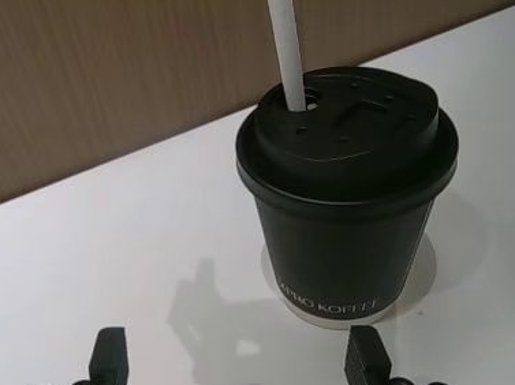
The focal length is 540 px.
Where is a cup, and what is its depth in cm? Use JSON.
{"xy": [346, 175], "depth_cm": 20.2}
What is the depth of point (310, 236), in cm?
21.9
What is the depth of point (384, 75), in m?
0.234
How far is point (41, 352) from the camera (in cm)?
28.4
